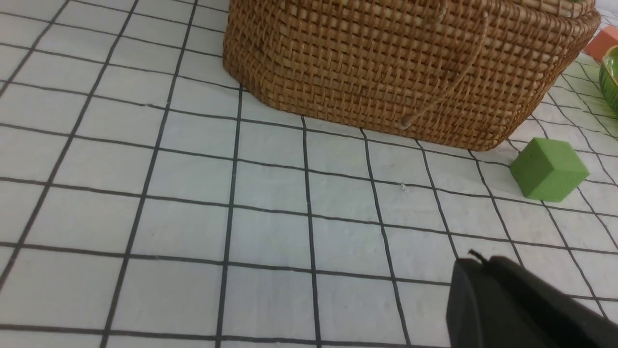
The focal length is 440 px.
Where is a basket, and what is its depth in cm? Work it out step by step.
Location: (400, 68)
Edges: (231, 75), (558, 75)
Size in pixels = 558 - 231 = 327 px
Real size ~ 24.1 cm
Depth = focal length * real size / size in pixels = 440 * 24.1 / 327 = 32.4 cm
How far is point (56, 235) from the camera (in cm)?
20.7
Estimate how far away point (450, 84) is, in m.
0.306
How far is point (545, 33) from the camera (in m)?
0.284
